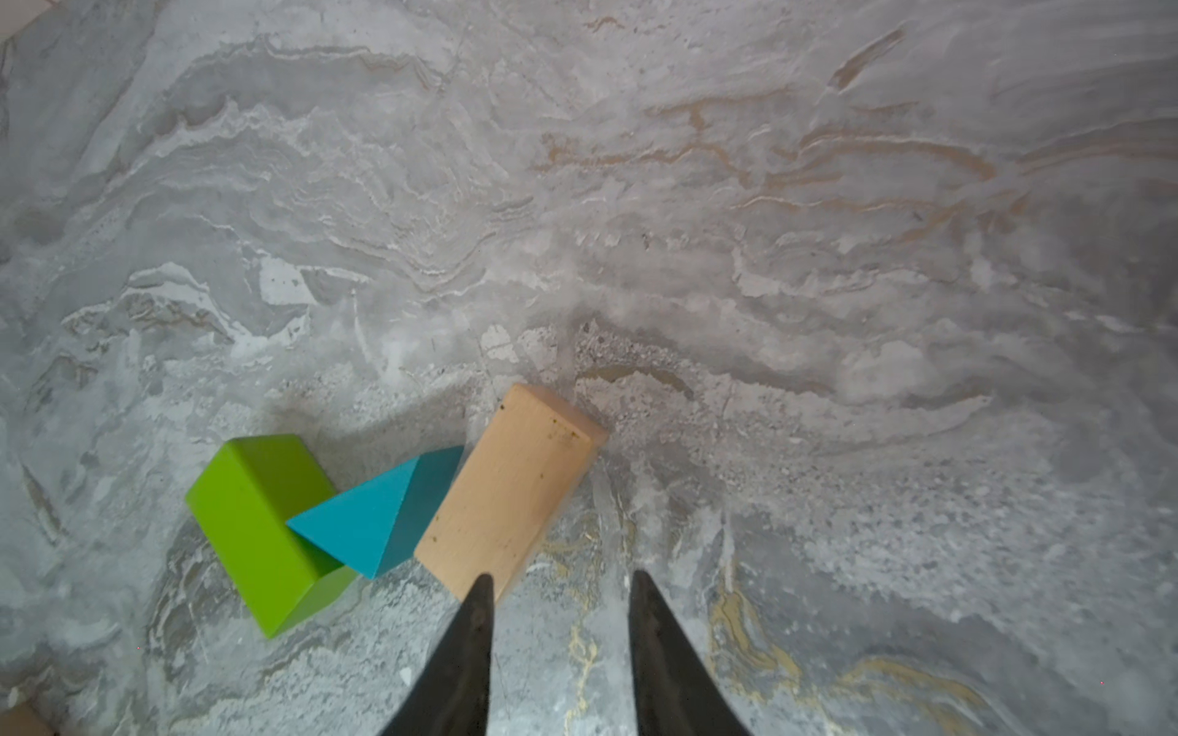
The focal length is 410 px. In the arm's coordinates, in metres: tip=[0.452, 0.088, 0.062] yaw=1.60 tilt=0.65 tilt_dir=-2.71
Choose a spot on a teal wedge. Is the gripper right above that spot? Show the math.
Teal wedge: pixel (377, 515)
Where the gripper would land: (606, 542)
Gap right in the image ≈ -0.070 m
Gap up in the image ≈ 0.009 m
Image right, in the arm's axes = (cos(yaw), sin(yaw)) = (cos(1.60), sin(1.60)) = (-0.029, 1.000)
Image up, in the arm's axes = (-sin(yaw), cos(yaw)) = (-1.000, -0.029)
Move = gap right * image right + gap up * image up = -0.070 * (-0.029, 1.000) + 0.009 * (-1.000, -0.029) = (-0.007, -0.070) m
Goal = tip + move = (0.452, 0.088) + (-0.007, -0.070) = (0.445, 0.018) m
Distance to move = sqrt((-0.007)^2 + (-0.070)^2) = 0.070 m
Lined up (within 0.02 m)? 0.070 >= 0.02, so no
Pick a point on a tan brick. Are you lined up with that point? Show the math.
Tan brick: pixel (516, 491)
Where the gripper would land: (606, 542)
Gap right in the image ≈ -0.020 m
Gap up in the image ≈ 0.019 m
Image right, in the arm's axes = (cos(yaw), sin(yaw)) = (cos(1.60), sin(1.60)) = (-0.029, 1.000)
Image up, in the arm's axes = (-sin(yaw), cos(yaw)) = (-1.000, -0.029)
Move = gap right * image right + gap up * image up = -0.020 * (-0.029, 1.000) + 0.019 * (-1.000, -0.029) = (-0.018, -0.021) m
Goal = tip + move = (0.452, 0.088) + (-0.018, -0.021) = (0.434, 0.067) m
Distance to move = sqrt((-0.018)^2 + (-0.021)^2) = 0.028 m
Lined up (within 0.02 m)? 0.028 >= 0.02, so no
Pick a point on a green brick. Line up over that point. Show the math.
Green brick: pixel (268, 522)
Where the gripper would land: (606, 542)
Gap right in the image ≈ -0.110 m
Gap up in the image ≈ 0.005 m
Image right, in the arm's axes = (cos(yaw), sin(yaw)) = (cos(1.60), sin(1.60)) = (-0.029, 1.000)
Image up, in the arm's axes = (-sin(yaw), cos(yaw)) = (-1.000, -0.029)
Move = gap right * image right + gap up * image up = -0.110 * (-0.029, 1.000) + 0.005 * (-1.000, -0.029) = (-0.002, -0.110) m
Goal = tip + move = (0.452, 0.088) + (-0.002, -0.110) = (0.450, -0.022) m
Distance to move = sqrt((-0.002)^2 + (-0.110)^2) = 0.110 m
Already lined up (within 0.02 m)? 0.110 >= 0.02, so no
